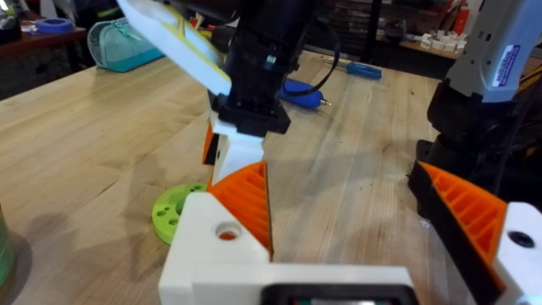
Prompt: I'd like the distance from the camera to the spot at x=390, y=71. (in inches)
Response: Estimated at 34.8 inches.

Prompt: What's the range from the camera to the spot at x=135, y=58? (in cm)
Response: The depth is 73.0 centimetres.

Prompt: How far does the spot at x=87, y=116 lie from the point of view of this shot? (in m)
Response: 0.535 metres from the camera.

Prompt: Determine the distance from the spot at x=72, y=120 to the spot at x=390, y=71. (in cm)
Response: Best guess: 79.3 centimetres.

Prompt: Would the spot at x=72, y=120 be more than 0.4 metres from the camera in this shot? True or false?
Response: True

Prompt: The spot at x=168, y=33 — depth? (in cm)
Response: The spot at x=168, y=33 sits about 22.8 centimetres away.

